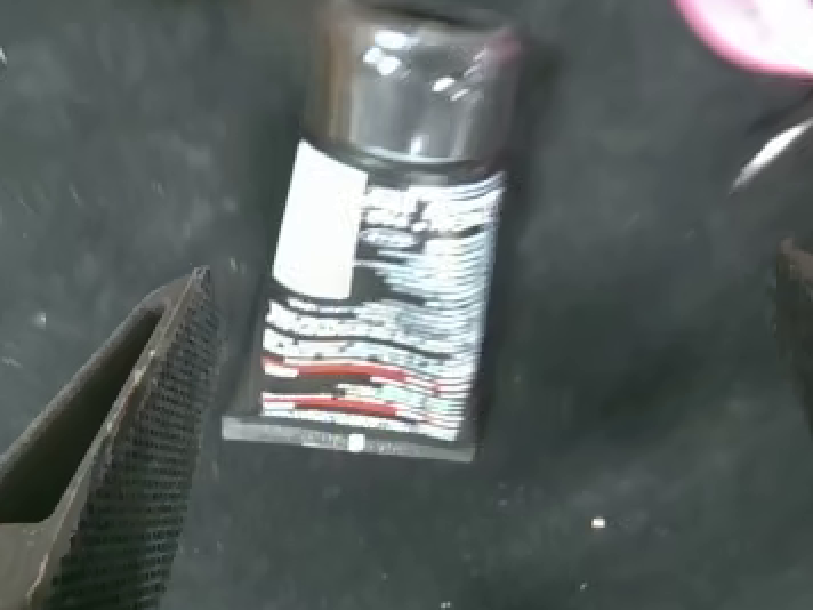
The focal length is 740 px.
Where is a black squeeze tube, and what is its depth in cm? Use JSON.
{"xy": [359, 387], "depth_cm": 20.8}
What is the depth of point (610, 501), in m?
0.238
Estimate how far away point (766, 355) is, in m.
0.226
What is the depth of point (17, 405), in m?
0.215
